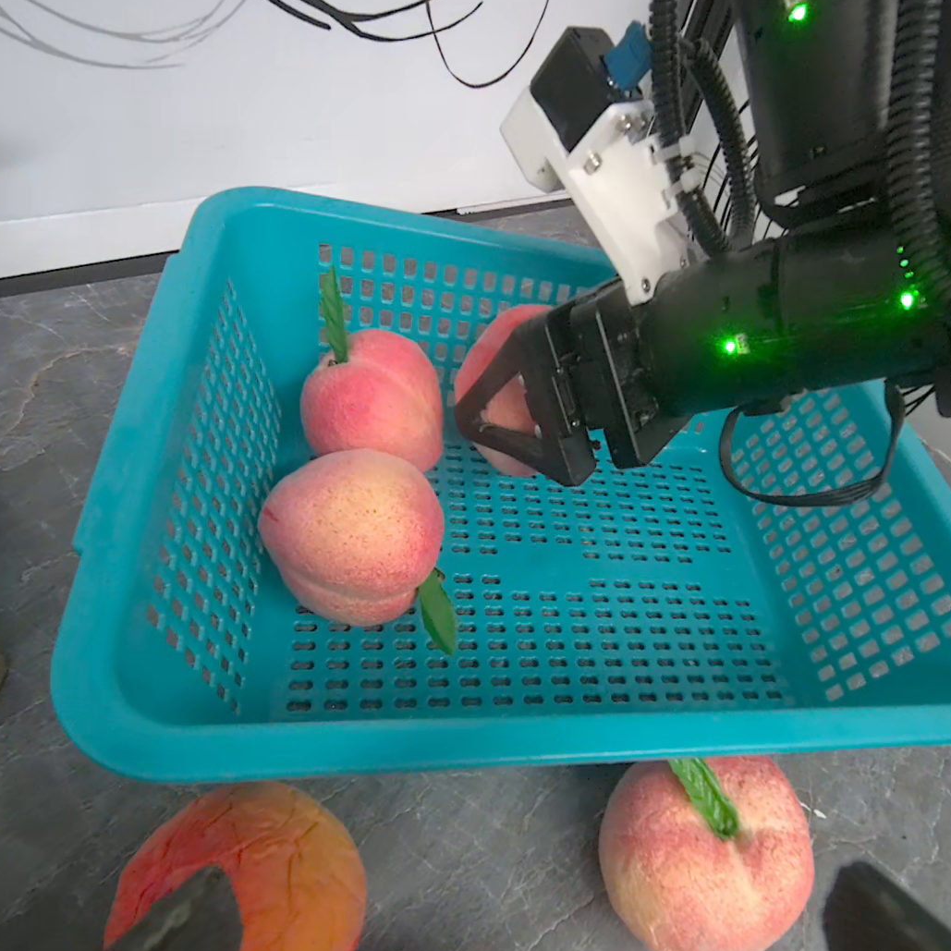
So in this frame, is the teal basket at (x=675, y=616) off to the left or the right of the gripper?
right
Which way across the photo must the teal basket at (x=675, y=616) be dragged so that it reaches the pale pink peach at (x=354, y=517)? Answer right or left.
left
